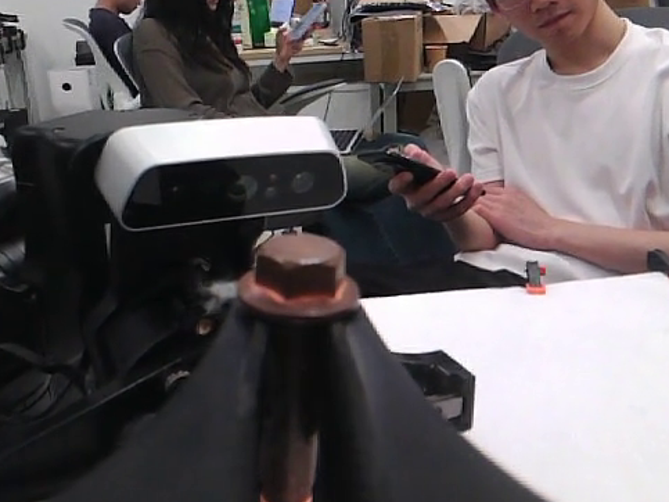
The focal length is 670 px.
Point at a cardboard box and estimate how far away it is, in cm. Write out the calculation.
Location: (391, 38)
Edges: (391, 16), (395, 80)
Apparent size = √((395 − 391)² + (80 − 16)²) = 64 px
Physical size ≈ 18.6 cm
Depth = focal length × physical size / apparent size = 670 × 18.6 / 64 = 194.7 cm
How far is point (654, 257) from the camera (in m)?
0.671
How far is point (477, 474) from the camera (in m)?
0.069
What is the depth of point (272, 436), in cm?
10.3
